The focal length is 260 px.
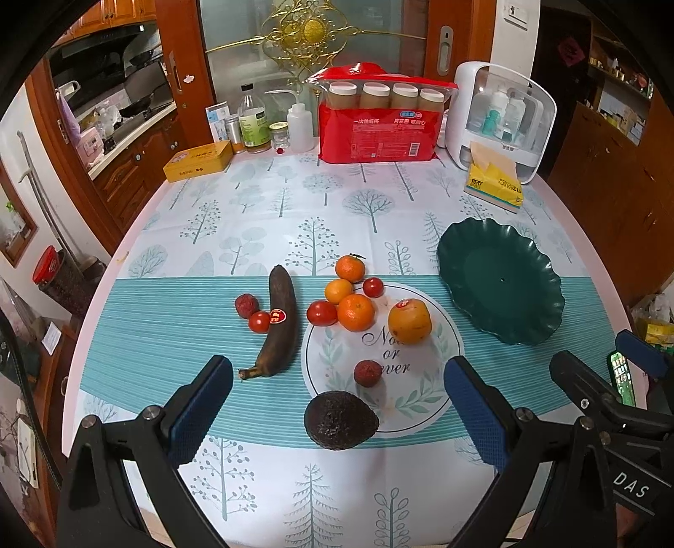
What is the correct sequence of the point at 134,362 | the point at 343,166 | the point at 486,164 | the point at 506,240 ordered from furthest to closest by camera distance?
the point at 343,166
the point at 486,164
the point at 506,240
the point at 134,362

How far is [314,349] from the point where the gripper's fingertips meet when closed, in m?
0.18

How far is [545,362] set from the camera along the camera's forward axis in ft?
0.89

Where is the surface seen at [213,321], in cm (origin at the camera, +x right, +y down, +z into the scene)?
(-16.6, 4.8, 32.3)

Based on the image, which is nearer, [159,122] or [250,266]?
[250,266]

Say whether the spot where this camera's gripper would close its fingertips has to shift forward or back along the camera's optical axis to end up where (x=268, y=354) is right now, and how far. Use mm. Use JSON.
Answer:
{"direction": "forward", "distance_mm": 131}

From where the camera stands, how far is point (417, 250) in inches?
15.35

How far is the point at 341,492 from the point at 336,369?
0.475ft

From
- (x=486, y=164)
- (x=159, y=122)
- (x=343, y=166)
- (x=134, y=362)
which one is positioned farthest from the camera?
(x=159, y=122)

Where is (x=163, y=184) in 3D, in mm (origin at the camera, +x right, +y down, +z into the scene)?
(-474, -279, 558)

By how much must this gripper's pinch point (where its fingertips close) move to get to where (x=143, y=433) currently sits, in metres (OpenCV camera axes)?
(-0.059, 0.010, -0.077)

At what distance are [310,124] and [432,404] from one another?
624 mm

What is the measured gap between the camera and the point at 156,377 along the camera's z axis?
0.27 metres

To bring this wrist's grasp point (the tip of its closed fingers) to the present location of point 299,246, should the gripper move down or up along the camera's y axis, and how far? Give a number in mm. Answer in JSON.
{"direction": "up", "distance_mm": 95}

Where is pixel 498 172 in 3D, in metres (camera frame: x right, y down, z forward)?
(0.345, -0.240, 0.432)

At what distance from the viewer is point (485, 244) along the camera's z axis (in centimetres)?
38.8

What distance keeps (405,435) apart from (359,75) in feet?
1.94

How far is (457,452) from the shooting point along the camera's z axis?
0.22 meters

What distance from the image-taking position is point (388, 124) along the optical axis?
460 mm

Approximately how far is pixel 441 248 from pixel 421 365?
6.90 inches

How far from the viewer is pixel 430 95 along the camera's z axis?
416mm

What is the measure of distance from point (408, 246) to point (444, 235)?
0.06 metres

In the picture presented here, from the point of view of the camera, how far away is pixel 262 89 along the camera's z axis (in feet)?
1.78

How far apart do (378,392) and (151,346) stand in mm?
318

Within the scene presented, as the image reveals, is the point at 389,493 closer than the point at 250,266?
Yes

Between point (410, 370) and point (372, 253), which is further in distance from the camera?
point (372, 253)

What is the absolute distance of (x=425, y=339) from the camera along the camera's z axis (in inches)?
12.01
